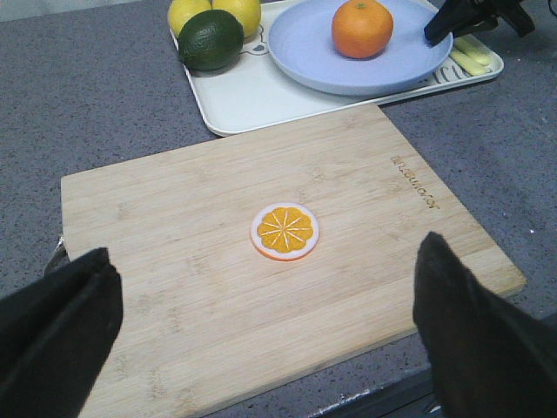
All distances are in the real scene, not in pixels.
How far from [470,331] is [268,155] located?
0.34m

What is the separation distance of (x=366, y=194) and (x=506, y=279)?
12.6 cm

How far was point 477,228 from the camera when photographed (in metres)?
0.36

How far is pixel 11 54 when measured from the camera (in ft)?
1.85

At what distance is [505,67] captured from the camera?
1.778 feet

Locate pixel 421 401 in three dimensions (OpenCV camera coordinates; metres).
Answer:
(0.096, 0.143, 0.290)

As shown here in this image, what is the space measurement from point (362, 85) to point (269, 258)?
232mm

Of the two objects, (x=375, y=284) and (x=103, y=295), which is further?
(x=375, y=284)

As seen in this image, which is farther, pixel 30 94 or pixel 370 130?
pixel 30 94

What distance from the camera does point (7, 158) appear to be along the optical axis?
0.43 meters

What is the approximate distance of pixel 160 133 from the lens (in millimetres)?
459

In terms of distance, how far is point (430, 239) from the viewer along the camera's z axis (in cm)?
10.0

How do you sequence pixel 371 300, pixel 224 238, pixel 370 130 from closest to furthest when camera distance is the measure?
pixel 371 300 → pixel 224 238 → pixel 370 130

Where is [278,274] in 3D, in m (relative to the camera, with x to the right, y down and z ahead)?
(-0.001, 0.065, 0.327)

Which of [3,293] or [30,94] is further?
[30,94]

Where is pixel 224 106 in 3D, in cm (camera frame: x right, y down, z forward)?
(-6.3, -9.4, 48.6)

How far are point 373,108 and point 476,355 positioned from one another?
1.344 feet

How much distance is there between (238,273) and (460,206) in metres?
0.20

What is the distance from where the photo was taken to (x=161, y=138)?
0.45 m

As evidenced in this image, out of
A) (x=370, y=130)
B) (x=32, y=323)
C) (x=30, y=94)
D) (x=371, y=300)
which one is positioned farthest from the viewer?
(x=30, y=94)

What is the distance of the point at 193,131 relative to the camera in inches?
18.17

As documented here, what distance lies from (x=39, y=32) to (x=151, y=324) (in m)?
0.50

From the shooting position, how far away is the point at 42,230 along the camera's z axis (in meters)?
0.37
